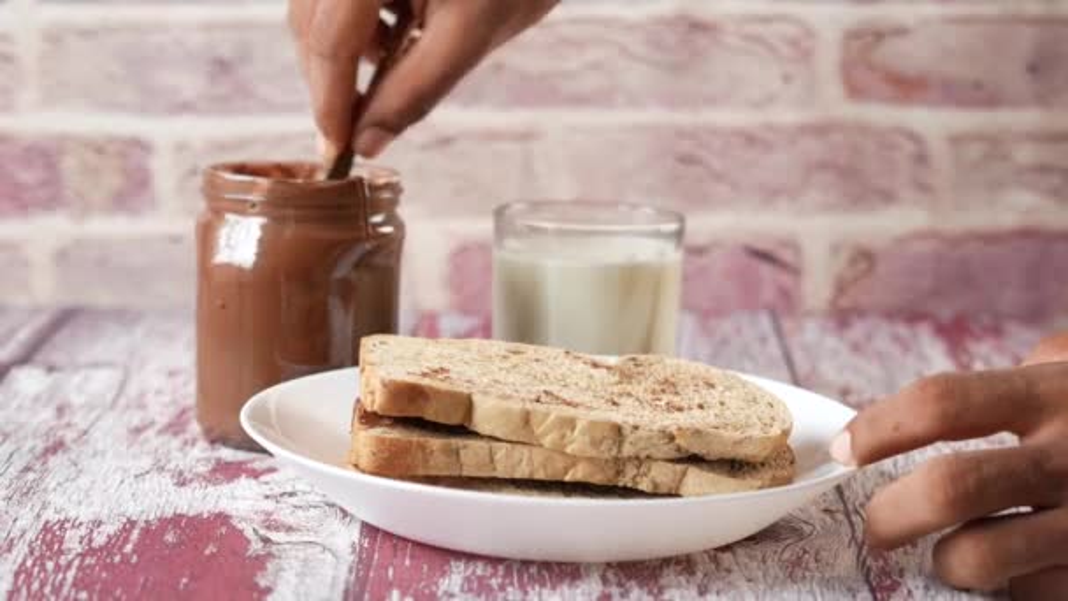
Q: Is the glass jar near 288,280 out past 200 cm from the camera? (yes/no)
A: No.
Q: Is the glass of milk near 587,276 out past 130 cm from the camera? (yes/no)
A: No.
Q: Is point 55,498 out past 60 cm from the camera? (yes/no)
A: Yes.
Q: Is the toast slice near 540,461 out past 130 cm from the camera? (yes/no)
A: No.
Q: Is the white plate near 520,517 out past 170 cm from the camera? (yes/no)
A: No.
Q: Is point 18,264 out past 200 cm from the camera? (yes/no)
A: No.
